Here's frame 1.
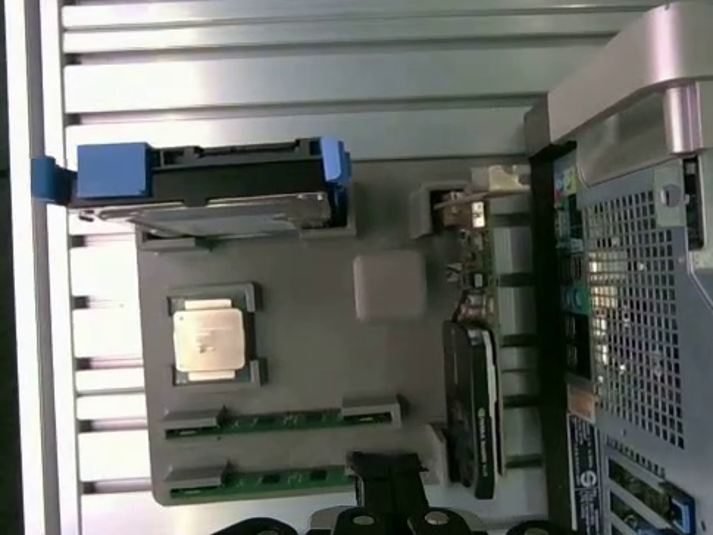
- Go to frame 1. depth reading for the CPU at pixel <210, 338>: 36 cm.
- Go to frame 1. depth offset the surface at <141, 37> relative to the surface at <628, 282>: 10 cm.
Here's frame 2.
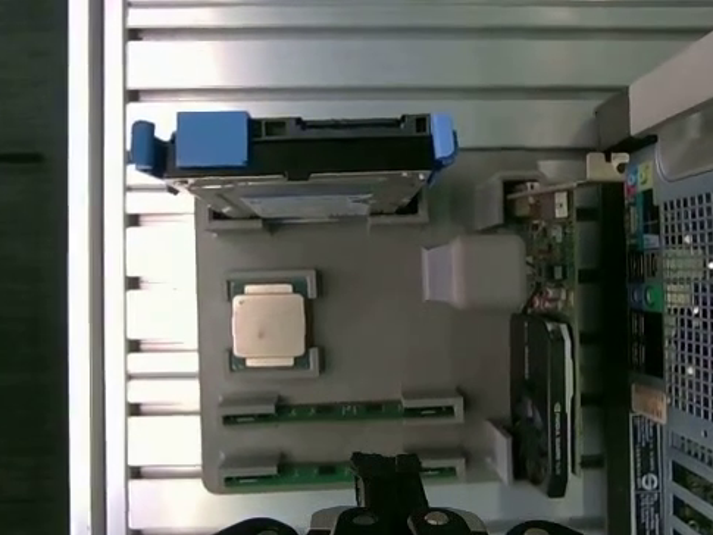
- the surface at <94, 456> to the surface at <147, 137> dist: 25 cm.
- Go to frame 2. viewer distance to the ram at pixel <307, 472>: 35 cm.
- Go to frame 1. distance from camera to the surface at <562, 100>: 31 cm.
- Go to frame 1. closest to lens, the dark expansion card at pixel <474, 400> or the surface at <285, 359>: The dark expansion card at pixel <474, 400>.
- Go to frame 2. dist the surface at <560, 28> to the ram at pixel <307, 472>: 32 cm.
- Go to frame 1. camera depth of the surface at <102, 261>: 38 cm.
